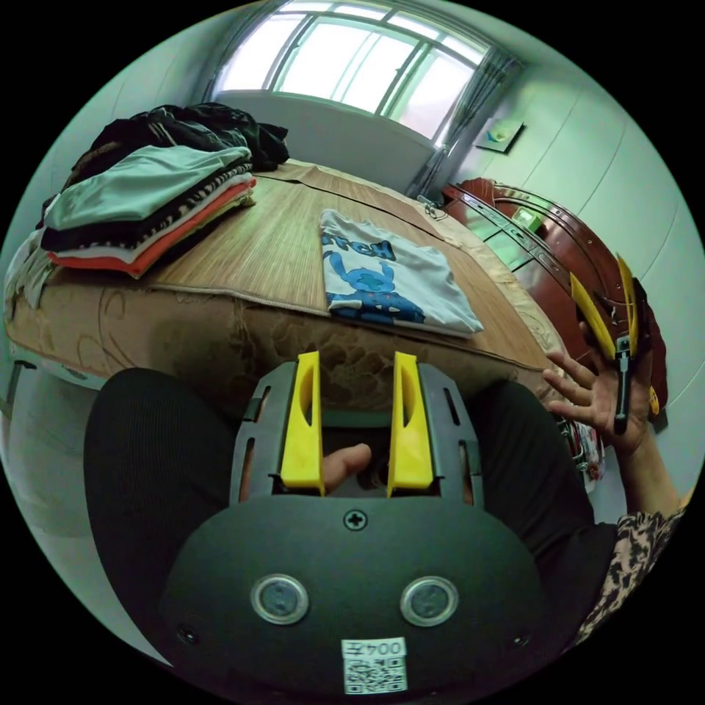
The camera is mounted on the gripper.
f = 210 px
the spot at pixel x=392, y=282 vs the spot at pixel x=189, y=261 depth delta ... 15 centimeters
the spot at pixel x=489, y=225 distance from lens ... 119 centimeters
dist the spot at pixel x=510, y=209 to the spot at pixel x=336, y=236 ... 178 centimeters
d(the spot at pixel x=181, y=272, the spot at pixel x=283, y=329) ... 19 centimeters
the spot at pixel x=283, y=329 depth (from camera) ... 28 centimeters
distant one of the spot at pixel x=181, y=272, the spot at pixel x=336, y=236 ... The spot at pixel x=336, y=236
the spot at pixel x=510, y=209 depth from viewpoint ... 116 centimeters
